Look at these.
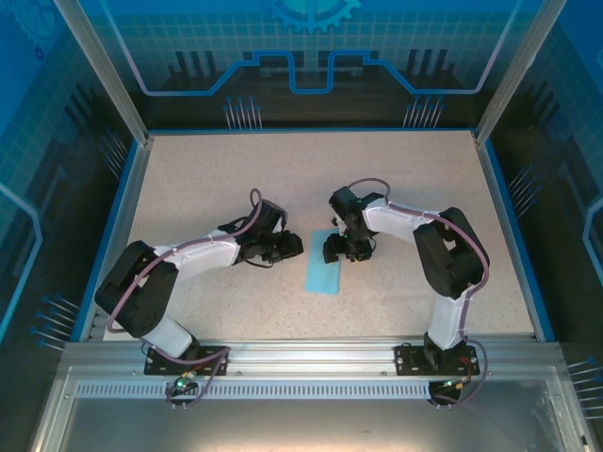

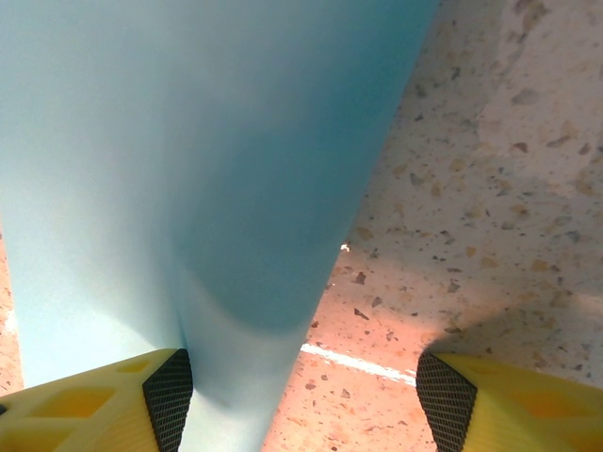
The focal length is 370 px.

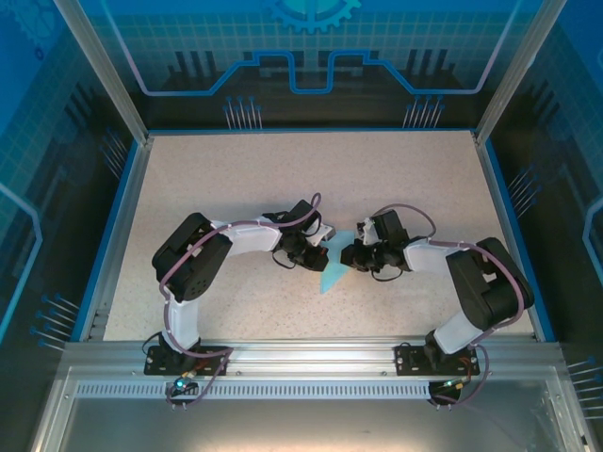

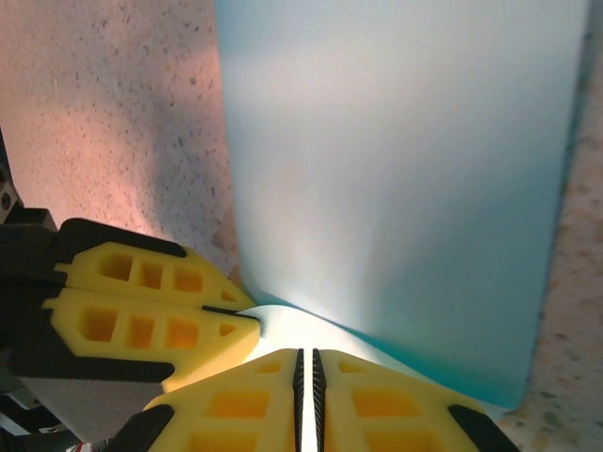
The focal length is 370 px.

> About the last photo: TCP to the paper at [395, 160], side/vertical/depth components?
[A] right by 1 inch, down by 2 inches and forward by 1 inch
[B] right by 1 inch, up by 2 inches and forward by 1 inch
B
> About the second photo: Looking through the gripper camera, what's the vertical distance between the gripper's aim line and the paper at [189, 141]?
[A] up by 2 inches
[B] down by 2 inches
A
